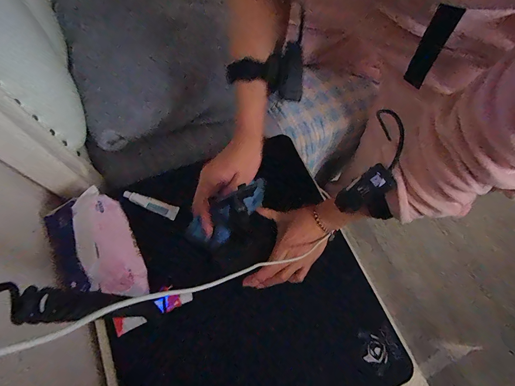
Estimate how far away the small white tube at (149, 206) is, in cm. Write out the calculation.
Endpoints: (122, 195), (177, 214)
Physical span: about 9.9 cm
Span in the image = sqrt((177 - 122)^2 + (214 - 195)^2) = 58 px
Focal length: about 280 px
Distance from the camera = focal length * physical span / span in the image = 280 * 9.9 / 58 = 47.8 cm
